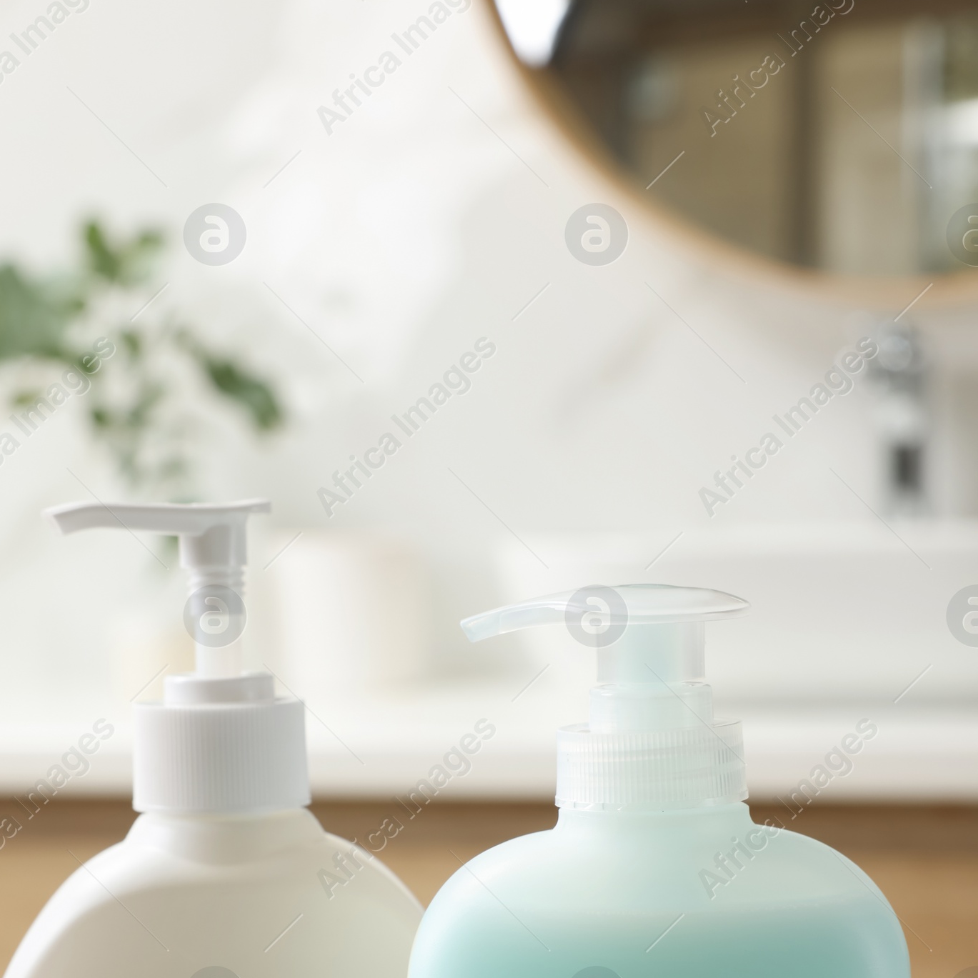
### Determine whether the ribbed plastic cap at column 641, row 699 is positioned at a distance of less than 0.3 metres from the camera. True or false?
False.

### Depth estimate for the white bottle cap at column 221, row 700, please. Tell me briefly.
0.467 metres or so.

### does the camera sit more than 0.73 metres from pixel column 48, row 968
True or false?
False.

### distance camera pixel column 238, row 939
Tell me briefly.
Roughly 0.461 metres.

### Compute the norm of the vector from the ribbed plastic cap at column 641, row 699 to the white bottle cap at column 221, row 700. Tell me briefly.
~0.083 metres

